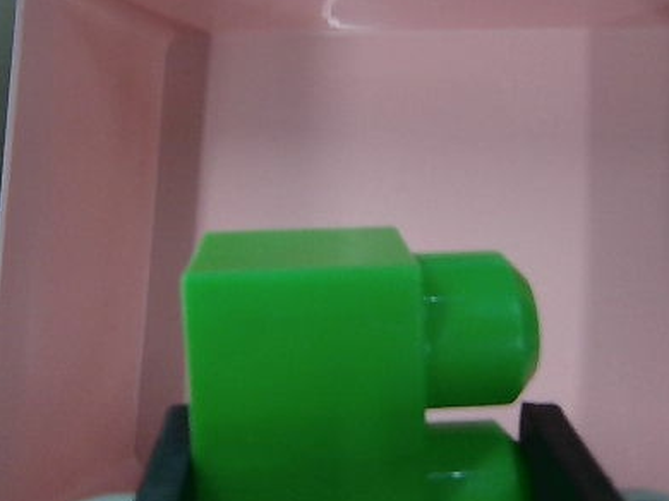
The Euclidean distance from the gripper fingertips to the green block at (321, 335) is 4.6 cm.
